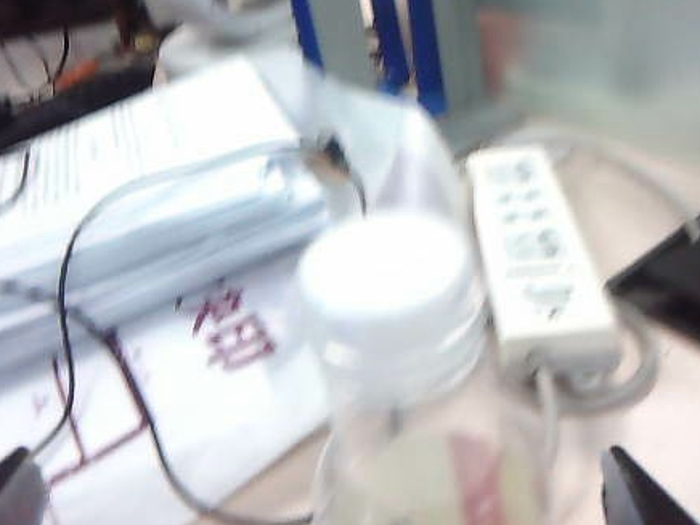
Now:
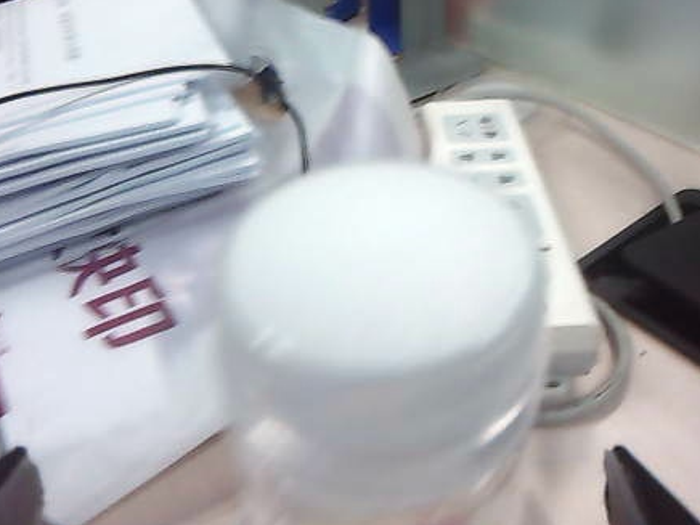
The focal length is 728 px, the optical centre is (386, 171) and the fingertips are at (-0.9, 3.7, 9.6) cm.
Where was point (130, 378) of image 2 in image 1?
[245, 392]
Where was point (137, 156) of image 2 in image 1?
[234, 222]
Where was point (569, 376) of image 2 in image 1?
[600, 369]
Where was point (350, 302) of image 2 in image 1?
[369, 287]
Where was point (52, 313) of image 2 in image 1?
[180, 349]
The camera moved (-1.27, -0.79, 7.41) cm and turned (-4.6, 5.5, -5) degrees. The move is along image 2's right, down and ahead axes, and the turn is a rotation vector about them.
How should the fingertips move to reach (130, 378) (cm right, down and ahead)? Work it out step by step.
In image 1: (245, 392)
Lens distortion: small
Corrected for the turn = (245, 392) rotated by (4.6, -5.5, 5) degrees = (158, 318)
Disparity in y = 318 - 378 = -60 px
Pixels from centre = 318 - 171 = 147 px
Depth = (focal length * move down - pixels from centre * move ahead) / disparity = (728 * (-0.79) - 147 * 7.41) / (-60) = (-575.12 - 1089.27) / (-60) = -1664.39 / (-60) = 27.7 cm
Right of the camera = (x - centre x) * depth / focal length = (130 - 386) * 27.7 / 728 = -9.7 cm
Down from the camera = (y - centre y) * depth / focal length = (378 - 171) * 27.7 / 728 = 7.9 cm
Offset = (right, down, depth) - fingertips = (-9.7, 7.9, 27.7) - (-0.9, 3.7, 9.6) = (-8.8, 4.2, 18.1) cm
If I closed now, would that point be between the fingertips? no
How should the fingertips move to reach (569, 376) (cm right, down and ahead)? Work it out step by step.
In image 1: (600, 369)
Lens distortion: small
Corrected for the turn = (600, 369) rotated by (4.6, -5.5, 5) degrees = (508, 318)
Disparity in x = 508 - 569 = -61 px
Pixels from centre = 508 - 386 = 122 px
Depth = (focal length * move right - pixels from centre * move ahead) / disparity = (728 * (-1.27) - 122 * 7.41) / (-61) = (-924.56 - 904.02) / (-61) = -1828.58 / (-61) = 30.0 cm
Right of the camera = (x - centre x) * depth / focal length = (569 - 386) * 30.0 / 728 = 7.5 cm
Down from the camera = (y - centre y) * depth / focal length = (376 - 171) * 30.0 / 728 = 8.4 cm
Offset = (right, down, depth) - fingertips = (7.5, 8.4, 30.0) - (-0.9, 3.7, 9.6) = (8.4, 4.7, 20.4) cm
If I closed now, would that point be between the fingertips? no
